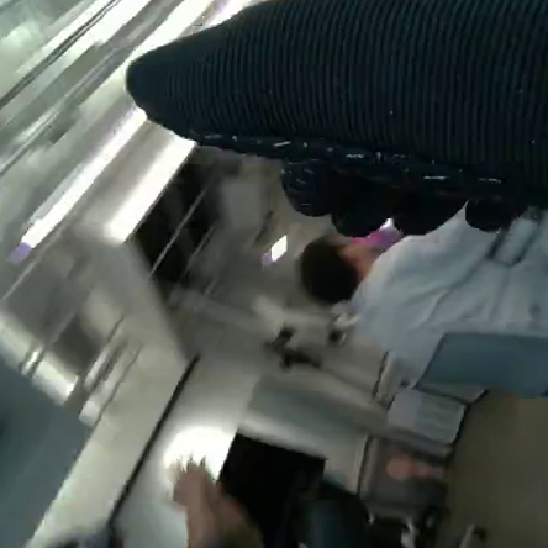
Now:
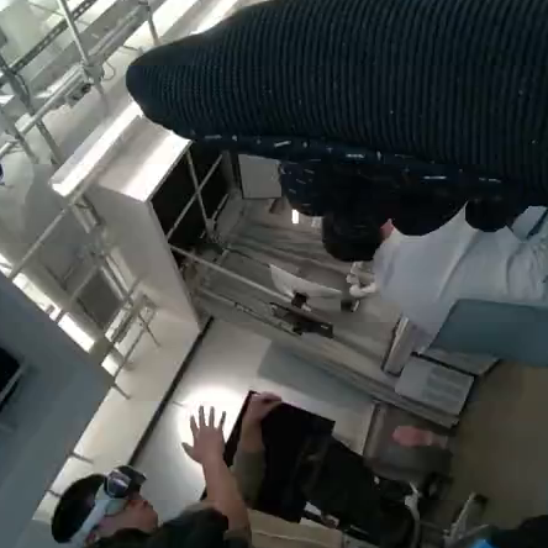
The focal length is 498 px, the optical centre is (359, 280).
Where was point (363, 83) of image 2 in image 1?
moved
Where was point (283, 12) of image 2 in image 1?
on the gripper
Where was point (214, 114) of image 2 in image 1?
on the gripper
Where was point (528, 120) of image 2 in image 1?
on the gripper
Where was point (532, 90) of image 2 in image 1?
on the gripper
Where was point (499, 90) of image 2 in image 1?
on the gripper
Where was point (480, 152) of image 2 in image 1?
on the gripper
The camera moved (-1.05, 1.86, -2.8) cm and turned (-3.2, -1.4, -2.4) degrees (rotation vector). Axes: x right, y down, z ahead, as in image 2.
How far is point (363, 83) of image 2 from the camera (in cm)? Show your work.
Match in image 1: it moved, so can't triangulate
Depth ≈ 7.3 cm
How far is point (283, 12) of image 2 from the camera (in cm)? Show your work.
Match in image 1: it moves with the camera, so can't triangulate
Depth ≈ 7.7 cm
